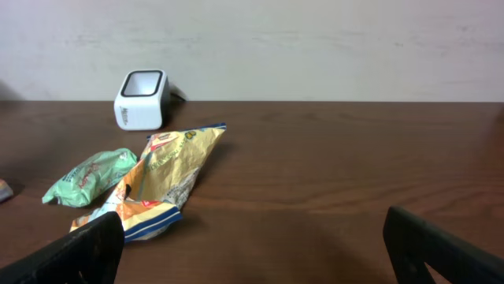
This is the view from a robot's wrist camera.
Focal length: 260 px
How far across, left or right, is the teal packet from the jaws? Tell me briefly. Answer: Looks like 202 mm to the left.
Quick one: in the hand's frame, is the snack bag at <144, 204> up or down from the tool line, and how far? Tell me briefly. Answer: Move 93 mm down.
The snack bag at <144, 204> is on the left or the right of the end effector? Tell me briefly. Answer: Hmm, left.
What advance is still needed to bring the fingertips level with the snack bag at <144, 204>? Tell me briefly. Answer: Still 134 mm.
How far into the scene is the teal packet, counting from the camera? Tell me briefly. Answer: 341 mm, roughly.
